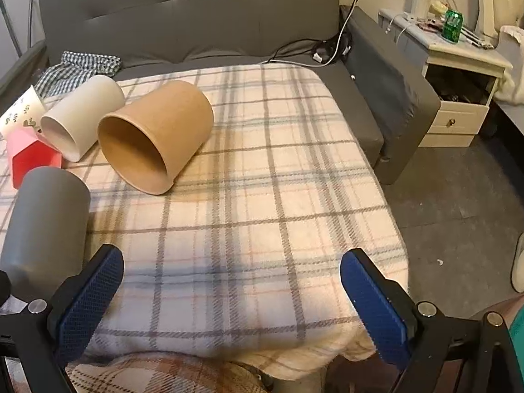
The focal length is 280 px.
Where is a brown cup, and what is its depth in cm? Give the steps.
Position in the image: (146, 152)
Edges: (111, 166), (213, 112)
Size in the image = √((213 − 111)² + (166 − 112)²) = 115 px
Physical size ≈ 11.7 cm
Distance = focal length × physical size / size in the image = 280 × 11.7 / 115 = 28.5 cm
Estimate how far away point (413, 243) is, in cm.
70.9
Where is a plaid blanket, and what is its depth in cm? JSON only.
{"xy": [232, 258], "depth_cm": 20.9}
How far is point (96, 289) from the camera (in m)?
0.081
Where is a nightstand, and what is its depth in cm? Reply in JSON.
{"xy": [463, 74], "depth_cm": 90.3}
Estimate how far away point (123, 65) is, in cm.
95.7
